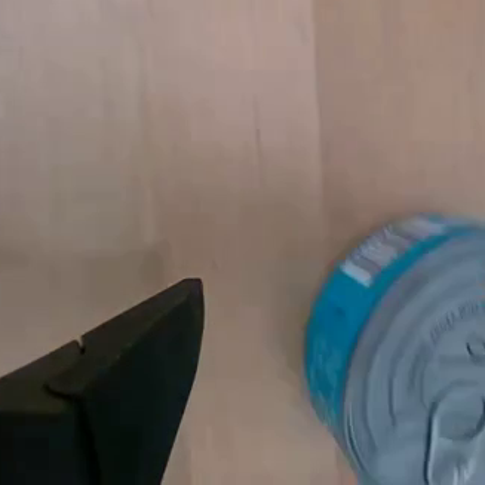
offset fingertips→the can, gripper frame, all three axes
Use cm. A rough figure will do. right: 2 centimetres, then down: 4 centimetres, then forward: 1 centimetre
